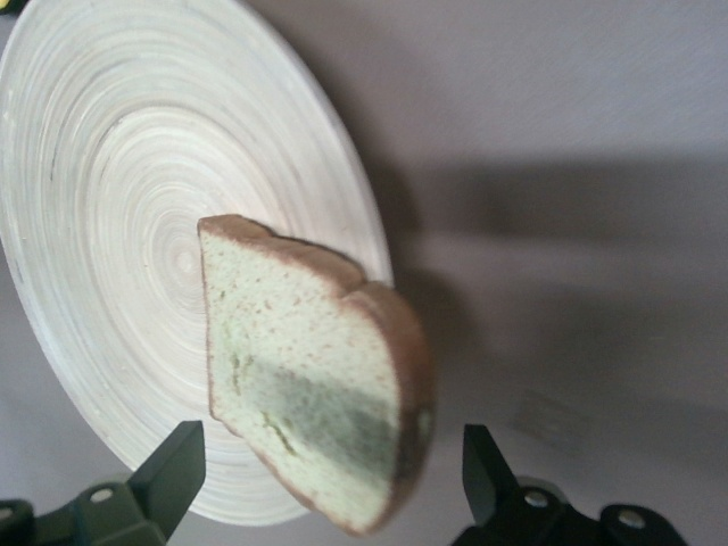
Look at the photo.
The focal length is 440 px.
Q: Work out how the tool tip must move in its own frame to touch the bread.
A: To get to the bread: 0.6 cm to the left, 2.4 cm up and 0.4 cm forward.
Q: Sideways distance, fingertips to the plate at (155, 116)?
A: Estimate: 10.2 cm to the left.
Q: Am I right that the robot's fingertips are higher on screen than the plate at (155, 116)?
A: No.
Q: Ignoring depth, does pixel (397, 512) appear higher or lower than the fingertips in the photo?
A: In the photo, pixel (397, 512) appears lower than the fingertips.
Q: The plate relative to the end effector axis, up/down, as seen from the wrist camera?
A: Looks like 13.6 cm up.
